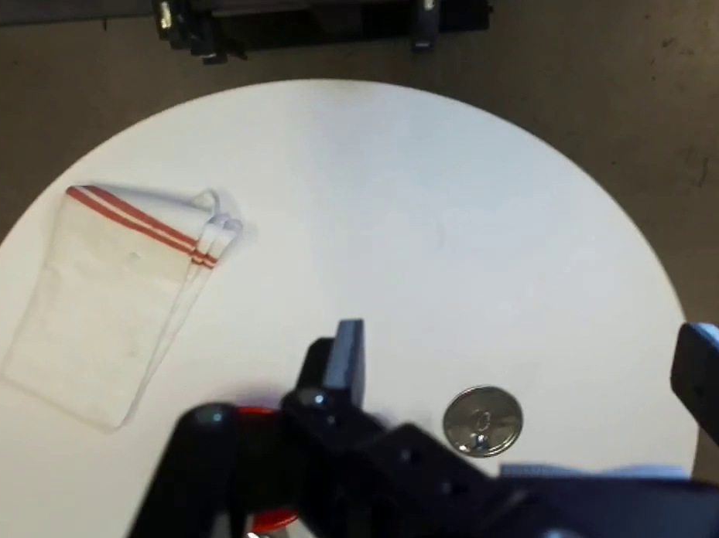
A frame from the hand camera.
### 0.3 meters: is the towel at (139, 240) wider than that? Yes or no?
No

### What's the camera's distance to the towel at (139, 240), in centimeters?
58.6 centimeters

